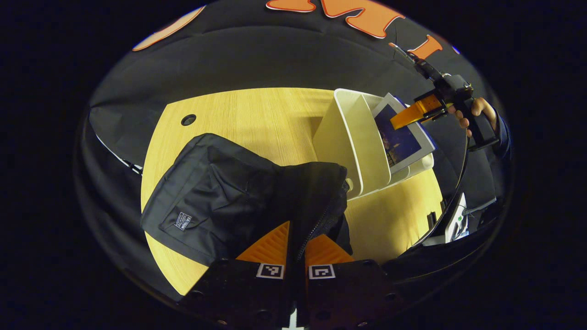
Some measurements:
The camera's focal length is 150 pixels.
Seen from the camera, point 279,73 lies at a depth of 43.1 centimeters.
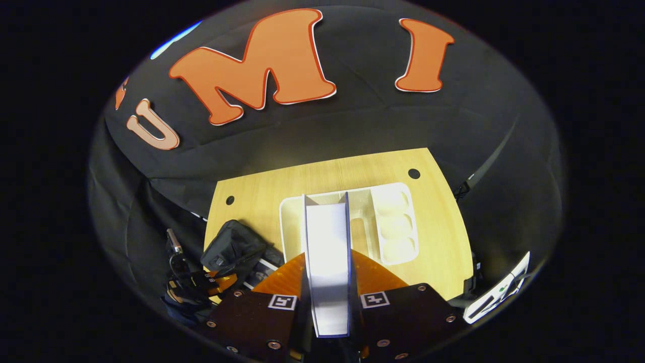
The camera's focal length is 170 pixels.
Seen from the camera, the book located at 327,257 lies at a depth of 10.1 centimeters.
